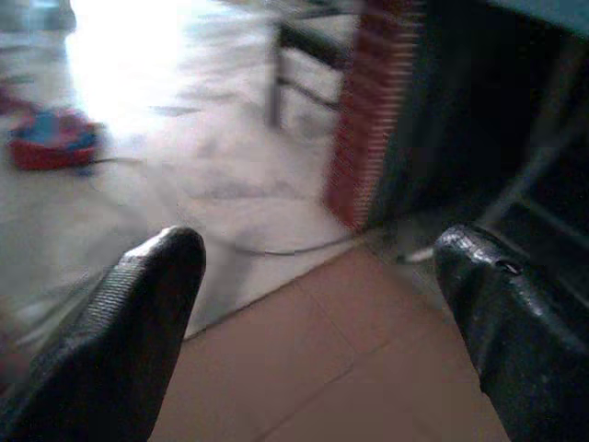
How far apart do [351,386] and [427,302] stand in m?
0.290

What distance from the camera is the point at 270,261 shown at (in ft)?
3.207

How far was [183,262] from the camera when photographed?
0.285 ft

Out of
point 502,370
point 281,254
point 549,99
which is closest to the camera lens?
point 502,370

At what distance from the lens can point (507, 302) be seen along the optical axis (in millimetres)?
70

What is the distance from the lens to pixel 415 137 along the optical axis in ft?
3.060

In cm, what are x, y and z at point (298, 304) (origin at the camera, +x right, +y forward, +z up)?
(0.1, 90.6, -20.4)

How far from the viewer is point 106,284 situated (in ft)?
0.220

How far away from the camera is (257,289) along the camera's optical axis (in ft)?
3.013

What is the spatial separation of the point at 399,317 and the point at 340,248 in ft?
0.796

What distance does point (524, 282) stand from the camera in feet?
0.227

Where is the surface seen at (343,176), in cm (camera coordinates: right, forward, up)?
(12.3, 101.4, 11.7)

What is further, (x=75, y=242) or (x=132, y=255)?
(x=75, y=242)

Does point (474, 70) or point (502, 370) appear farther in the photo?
point (474, 70)

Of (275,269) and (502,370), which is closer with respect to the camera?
(502,370)

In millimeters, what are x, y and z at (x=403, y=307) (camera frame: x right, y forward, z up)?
(259, 922, -214)

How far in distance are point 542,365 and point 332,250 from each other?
968 mm

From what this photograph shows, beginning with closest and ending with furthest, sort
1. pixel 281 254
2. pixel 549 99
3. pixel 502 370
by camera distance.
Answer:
pixel 502 370, pixel 549 99, pixel 281 254

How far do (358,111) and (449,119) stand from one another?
0.243m

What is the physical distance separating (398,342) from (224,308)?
41.1 cm

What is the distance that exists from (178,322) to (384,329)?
859 millimetres

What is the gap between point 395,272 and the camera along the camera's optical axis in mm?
991

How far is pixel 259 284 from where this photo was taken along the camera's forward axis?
929 millimetres
